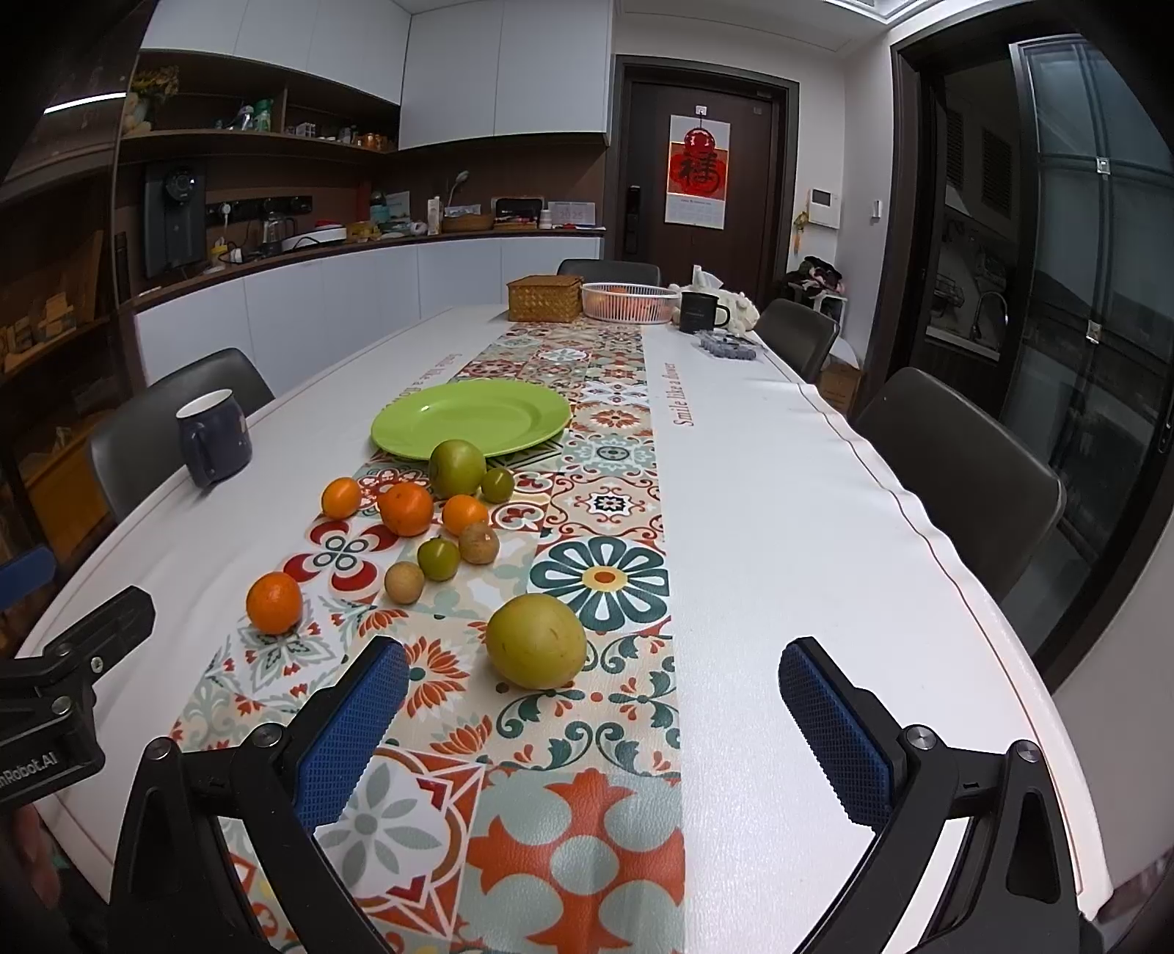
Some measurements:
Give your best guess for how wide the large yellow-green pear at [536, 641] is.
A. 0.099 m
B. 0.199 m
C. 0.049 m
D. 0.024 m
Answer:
C. 0.049 m
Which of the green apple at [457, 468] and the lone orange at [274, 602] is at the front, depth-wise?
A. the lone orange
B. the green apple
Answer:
A. the lone orange
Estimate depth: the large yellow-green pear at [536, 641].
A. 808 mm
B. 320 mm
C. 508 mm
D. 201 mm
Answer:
D. 201 mm
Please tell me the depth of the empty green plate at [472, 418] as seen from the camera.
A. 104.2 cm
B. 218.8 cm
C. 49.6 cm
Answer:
C. 49.6 cm
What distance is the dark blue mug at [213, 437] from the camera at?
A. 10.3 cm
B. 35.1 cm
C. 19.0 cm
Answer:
B. 35.1 cm
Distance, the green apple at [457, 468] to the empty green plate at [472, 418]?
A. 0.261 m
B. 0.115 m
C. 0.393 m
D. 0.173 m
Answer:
D. 0.173 m
